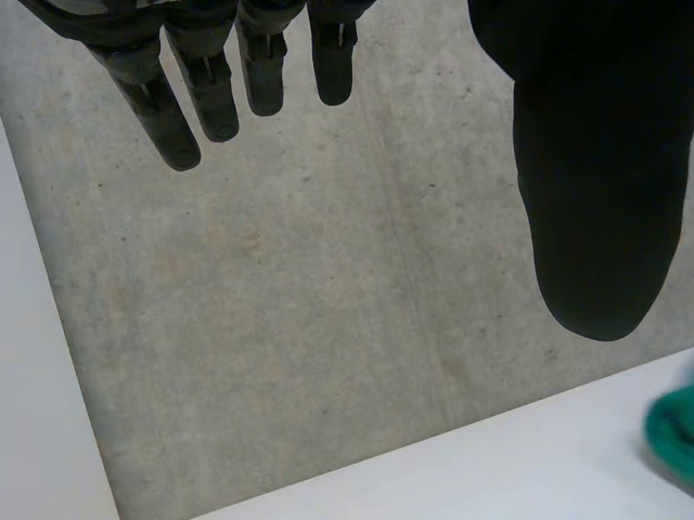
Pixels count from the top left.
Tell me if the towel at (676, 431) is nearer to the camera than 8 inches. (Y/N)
N
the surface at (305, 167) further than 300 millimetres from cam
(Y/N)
Y
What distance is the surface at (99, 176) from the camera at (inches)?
26.6 inches
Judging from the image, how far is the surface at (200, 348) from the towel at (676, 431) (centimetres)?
65.5 centimetres
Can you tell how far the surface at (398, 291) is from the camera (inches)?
29.0 inches
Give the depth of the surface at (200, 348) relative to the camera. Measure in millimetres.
695 millimetres
